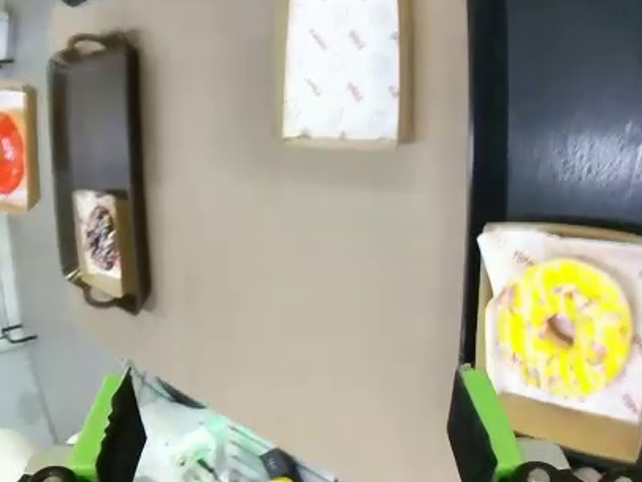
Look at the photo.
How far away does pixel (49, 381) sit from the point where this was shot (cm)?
About 376.8 centimetres.

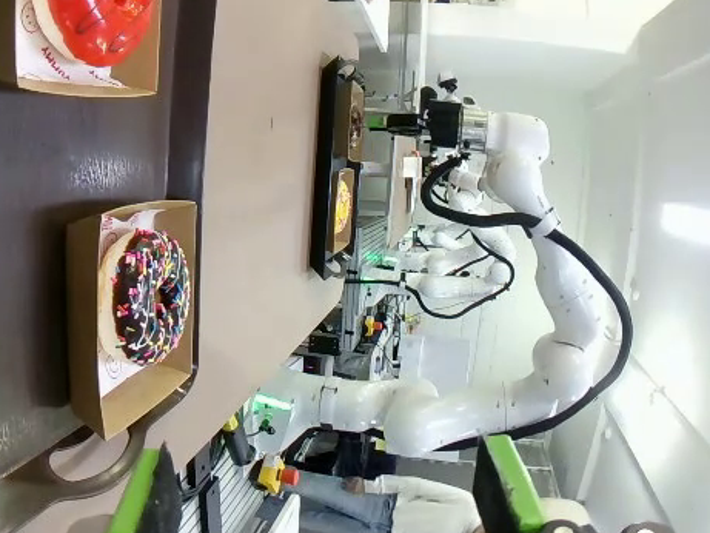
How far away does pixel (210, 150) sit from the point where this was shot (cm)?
About 51.1 centimetres.

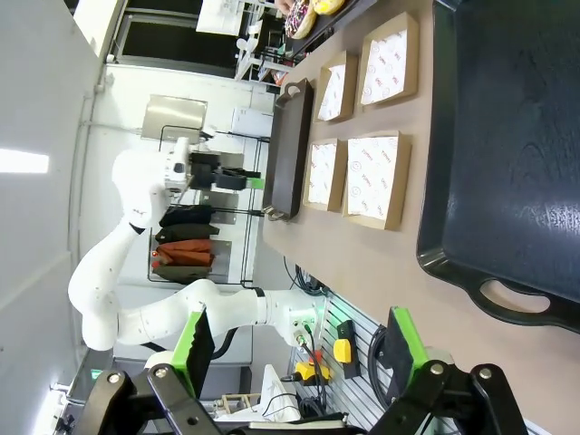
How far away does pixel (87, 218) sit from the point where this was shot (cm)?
About 369.6 centimetres.

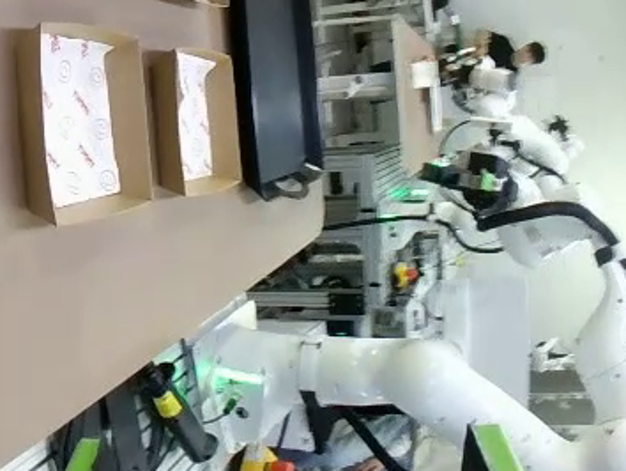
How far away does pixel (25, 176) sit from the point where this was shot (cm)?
About 42.2 centimetres.

